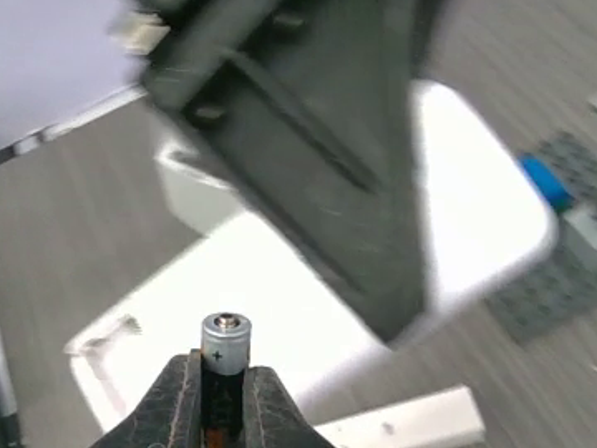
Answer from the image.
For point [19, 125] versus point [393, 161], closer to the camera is point [393, 161].
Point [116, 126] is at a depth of sixty-seven centimetres.
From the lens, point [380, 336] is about eighteen centimetres away.
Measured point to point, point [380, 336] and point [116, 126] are fifty-four centimetres apart.
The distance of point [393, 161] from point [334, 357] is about five centimetres.
